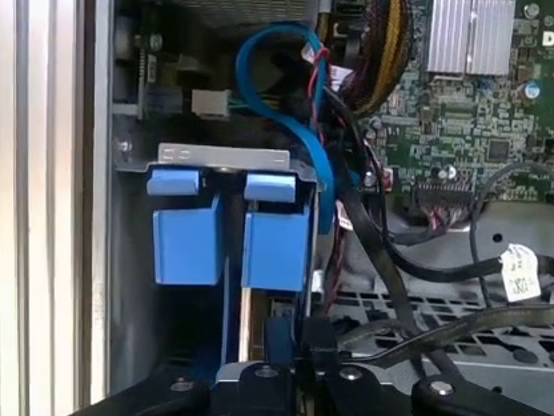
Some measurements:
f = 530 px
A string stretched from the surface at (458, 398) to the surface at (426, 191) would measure 21.1 centimeters.
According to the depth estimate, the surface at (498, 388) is 24.6 centimeters from the camera.
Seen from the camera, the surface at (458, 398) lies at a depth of 10.4 centimeters.
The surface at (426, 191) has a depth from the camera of 30.4 centimeters.
